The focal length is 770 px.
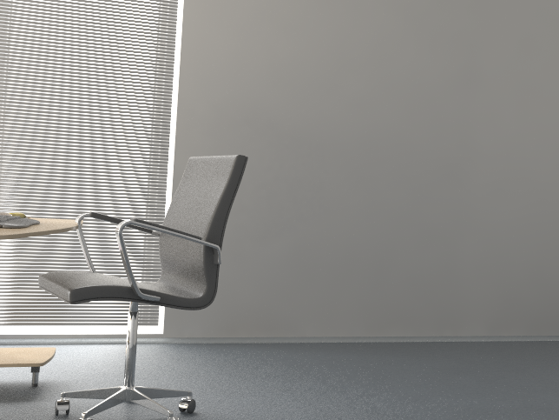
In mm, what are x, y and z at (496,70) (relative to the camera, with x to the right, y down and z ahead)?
(1484, -953, 5144)

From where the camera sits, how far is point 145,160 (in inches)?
181

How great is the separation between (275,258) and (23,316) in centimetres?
148

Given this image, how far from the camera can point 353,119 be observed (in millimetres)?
4877

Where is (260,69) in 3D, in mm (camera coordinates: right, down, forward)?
(-114, -863, 4705)

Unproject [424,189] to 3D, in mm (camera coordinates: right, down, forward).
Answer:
(958, -137, 5025)

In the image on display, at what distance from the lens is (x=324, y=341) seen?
4.84 m

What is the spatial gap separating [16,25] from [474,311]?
132 inches

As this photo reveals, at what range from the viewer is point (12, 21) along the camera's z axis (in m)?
4.39

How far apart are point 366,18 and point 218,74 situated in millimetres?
1044

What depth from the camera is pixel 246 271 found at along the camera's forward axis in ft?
15.5

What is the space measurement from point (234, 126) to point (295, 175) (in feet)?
1.58

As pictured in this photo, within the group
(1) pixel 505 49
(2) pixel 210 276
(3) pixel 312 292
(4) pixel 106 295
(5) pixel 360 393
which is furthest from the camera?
(1) pixel 505 49

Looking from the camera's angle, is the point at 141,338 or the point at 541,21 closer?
the point at 141,338

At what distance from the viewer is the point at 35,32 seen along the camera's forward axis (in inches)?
174

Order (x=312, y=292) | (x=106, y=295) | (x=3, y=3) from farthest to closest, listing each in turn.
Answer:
1. (x=312, y=292)
2. (x=3, y=3)
3. (x=106, y=295)

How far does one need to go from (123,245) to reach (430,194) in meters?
2.77

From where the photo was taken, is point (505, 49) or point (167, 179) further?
point (505, 49)

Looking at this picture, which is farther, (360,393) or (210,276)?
(360,393)

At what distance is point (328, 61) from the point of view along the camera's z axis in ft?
15.8

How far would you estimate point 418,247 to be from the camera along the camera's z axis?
502 centimetres

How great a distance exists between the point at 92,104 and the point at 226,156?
173cm

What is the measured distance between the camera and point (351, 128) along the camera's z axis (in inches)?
192
